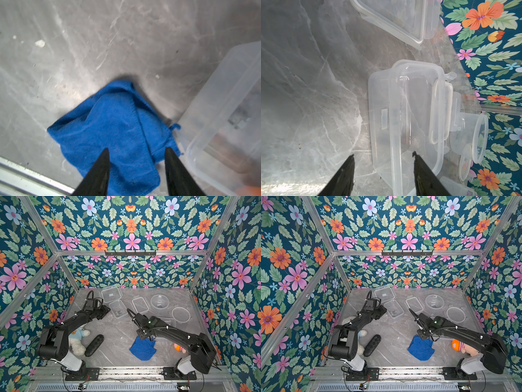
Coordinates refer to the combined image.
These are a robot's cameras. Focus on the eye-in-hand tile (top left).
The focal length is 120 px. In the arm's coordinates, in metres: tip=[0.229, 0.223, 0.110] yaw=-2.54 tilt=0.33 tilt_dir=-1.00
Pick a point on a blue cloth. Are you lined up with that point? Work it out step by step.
Blue cloth: at (114, 129)
Spot straight below the gripper: (132, 115)
Gap right in the picture ≈ -0.027 m
Gap up in the picture ≈ -0.023 m
Picture right, in the arm's axes = (cos(yaw), sin(yaw)) = (cos(-2.54), sin(-2.54)) = (-0.824, -0.566)
Picture up, in the arm's axes = (-sin(yaw), cos(yaw)) = (0.566, -0.824)
Move = gap right × picture right + gap up × picture up = -0.027 × (-0.824, -0.566) + (-0.023) × (0.566, -0.824) = (0.009, 0.034) m
New position = tip + move = (0.229, 0.223) + (0.009, 0.034) = (0.238, 0.257) m
Length of the move = √(0.009² + 0.034²) = 0.035 m
Lined up (within 0.02 m)? 0.035 ≥ 0.02, so no
